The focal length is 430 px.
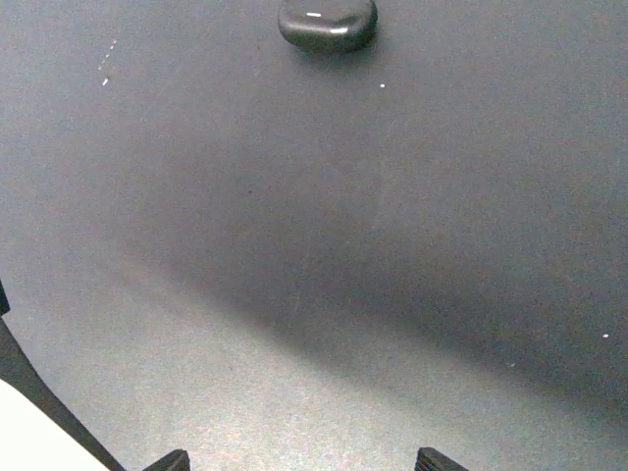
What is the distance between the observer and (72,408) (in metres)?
0.269

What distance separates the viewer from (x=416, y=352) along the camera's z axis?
0.206m

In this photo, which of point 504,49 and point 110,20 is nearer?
point 504,49

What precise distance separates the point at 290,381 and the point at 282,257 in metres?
0.068

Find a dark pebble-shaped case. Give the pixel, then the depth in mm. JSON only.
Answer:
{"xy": [326, 23], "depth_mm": 255}

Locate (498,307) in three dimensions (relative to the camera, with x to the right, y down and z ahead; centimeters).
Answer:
(8.5, 3.3, 19.9)

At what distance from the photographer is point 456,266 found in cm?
21.0

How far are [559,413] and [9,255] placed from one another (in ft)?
1.288

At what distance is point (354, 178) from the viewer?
244mm

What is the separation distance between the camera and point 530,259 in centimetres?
20.0

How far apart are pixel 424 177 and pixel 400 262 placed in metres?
0.048

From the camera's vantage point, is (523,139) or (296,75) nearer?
(523,139)

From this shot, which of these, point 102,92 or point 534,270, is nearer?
point 534,270

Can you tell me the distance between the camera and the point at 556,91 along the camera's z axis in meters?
0.218

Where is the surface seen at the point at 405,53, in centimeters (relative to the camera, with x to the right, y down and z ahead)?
(5.4, -10.8, 25.5)

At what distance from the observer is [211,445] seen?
0.228m

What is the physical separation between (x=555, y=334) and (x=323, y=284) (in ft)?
0.362

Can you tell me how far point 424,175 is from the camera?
9.04 inches
